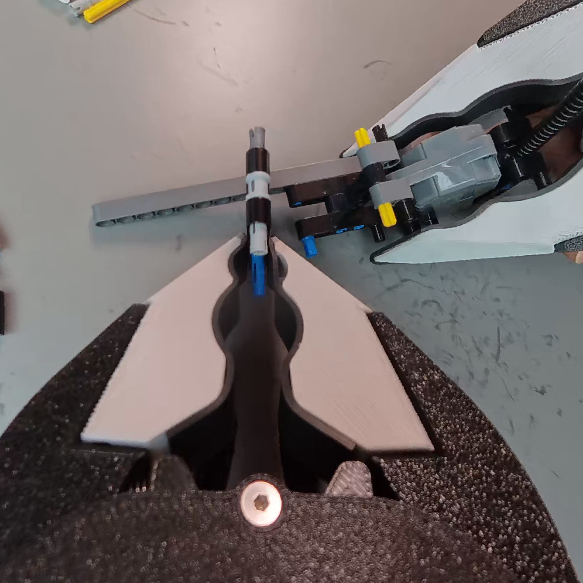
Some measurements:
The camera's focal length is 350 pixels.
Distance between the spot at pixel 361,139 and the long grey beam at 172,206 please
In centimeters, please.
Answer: It comes to 8.3 centimeters.
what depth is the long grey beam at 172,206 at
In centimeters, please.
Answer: I'd estimate 14.1 centimeters.
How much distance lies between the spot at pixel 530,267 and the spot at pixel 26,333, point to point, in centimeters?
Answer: approx 25.0 centimeters
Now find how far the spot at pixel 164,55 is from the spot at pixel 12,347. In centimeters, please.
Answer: 14.7 centimeters or so.
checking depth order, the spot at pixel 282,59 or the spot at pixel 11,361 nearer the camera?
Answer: Should be the spot at pixel 11,361.
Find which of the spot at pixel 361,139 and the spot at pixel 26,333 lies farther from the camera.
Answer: The spot at pixel 361,139 is the more distant one.
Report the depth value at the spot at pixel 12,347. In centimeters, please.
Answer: 11.8 centimeters.
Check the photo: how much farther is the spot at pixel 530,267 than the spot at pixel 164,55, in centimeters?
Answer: 5.2 centimeters, approximately.
